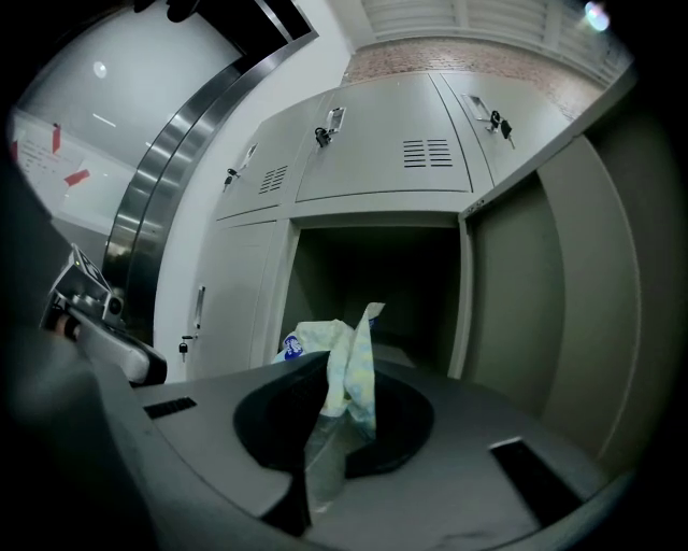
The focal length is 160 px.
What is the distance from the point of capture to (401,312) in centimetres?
52.5

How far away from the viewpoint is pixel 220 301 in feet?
0.949

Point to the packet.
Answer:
(352,361)

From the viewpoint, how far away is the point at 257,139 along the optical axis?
16.04 inches

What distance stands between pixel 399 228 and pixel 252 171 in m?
0.395

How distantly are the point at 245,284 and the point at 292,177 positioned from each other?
8.60 inches

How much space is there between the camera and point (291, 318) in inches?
12.69

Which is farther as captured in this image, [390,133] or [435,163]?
[390,133]

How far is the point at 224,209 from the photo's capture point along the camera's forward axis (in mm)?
368

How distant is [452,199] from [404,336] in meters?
0.462

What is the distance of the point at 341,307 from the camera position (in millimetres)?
572

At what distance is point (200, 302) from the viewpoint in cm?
32.7

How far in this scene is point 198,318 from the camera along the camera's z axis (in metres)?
0.321

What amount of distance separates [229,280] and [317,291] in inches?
8.13

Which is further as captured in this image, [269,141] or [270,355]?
[269,141]

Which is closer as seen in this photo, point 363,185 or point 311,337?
point 311,337

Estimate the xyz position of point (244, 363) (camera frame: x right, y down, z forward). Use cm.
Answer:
(-16.7, 15.4, 23.4)

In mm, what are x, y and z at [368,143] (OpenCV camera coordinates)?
(44, -216, 226)
